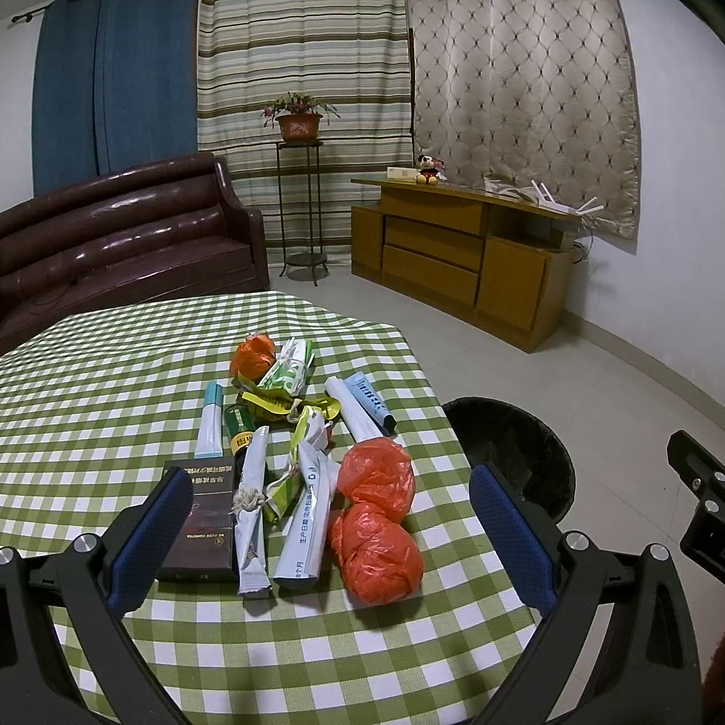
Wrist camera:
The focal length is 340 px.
For the green tube to come late in a sideways sweep across the picture, which side should the sweep start on, left or right?
Answer: Right.
Moving the dark box at (x=202, y=518) away from the photo's centre by pushing: which side is the pusher on, left or right?
Answer: Right.
Splitting the photo down the middle, which half would be wrong to throw away if the green tube is needed, left or right?
Answer: Left.
